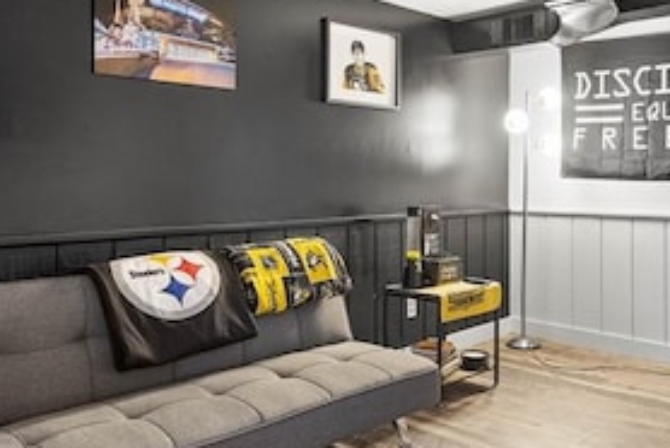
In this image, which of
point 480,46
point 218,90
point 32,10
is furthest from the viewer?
point 480,46

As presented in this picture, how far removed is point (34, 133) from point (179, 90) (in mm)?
662

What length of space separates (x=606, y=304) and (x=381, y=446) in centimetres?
217

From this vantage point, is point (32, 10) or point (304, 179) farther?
point (304, 179)

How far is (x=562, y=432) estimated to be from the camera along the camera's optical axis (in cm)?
312

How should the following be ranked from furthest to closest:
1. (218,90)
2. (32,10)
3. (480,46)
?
1. (480,46)
2. (218,90)
3. (32,10)

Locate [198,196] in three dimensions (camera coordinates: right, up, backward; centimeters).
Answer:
(-63, 15, -335)

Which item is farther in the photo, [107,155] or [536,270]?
[536,270]

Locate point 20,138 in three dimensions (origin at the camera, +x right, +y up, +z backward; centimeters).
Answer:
(-120, 35, -281)

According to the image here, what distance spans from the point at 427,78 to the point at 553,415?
226 centimetres

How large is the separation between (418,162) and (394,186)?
0.27m

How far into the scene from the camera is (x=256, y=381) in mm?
2684

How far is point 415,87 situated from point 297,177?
114 cm

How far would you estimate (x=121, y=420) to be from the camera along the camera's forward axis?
93.3 inches

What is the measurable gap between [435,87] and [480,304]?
155 centimetres

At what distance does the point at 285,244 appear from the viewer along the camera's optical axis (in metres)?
3.28

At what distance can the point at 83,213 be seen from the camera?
3.00 metres

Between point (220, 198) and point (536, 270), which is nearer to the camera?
point (220, 198)

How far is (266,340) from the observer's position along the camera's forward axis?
10.1 feet

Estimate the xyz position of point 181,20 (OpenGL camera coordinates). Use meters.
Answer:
(-0.70, 0.96, -3.23)

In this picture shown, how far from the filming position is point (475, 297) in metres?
3.73

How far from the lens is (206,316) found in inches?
111

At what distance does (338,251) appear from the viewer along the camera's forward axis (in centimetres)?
387
